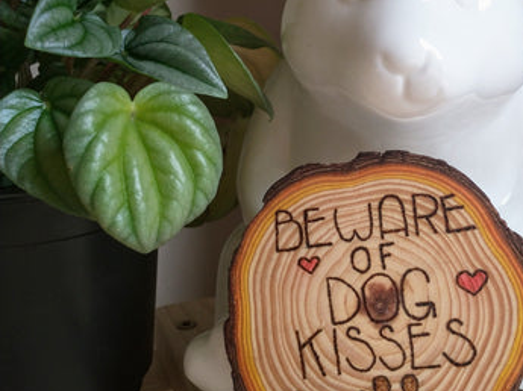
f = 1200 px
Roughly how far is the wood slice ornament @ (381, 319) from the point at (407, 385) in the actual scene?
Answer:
2.3 centimetres.
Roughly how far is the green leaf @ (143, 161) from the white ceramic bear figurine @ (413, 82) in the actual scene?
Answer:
8.7 centimetres.
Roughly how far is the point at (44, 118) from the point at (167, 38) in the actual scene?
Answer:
4.6 centimetres.
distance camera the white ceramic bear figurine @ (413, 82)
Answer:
37.7 centimetres.
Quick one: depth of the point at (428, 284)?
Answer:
38.6 centimetres.
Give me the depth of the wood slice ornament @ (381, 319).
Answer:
38.6 centimetres.
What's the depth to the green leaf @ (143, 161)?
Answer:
35.7 centimetres.
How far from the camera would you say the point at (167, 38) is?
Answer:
38.2 centimetres.
